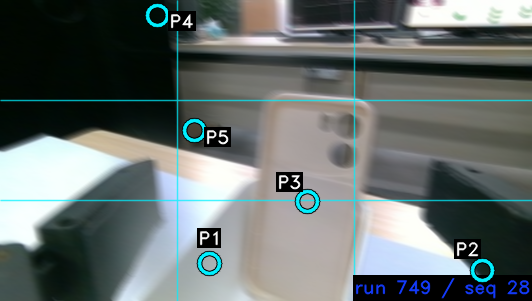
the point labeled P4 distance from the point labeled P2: 1396mm.
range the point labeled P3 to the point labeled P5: 1901mm.
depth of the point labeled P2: 71mm.
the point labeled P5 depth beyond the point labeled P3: 1807mm.
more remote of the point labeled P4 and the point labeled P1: The point labeled P4.
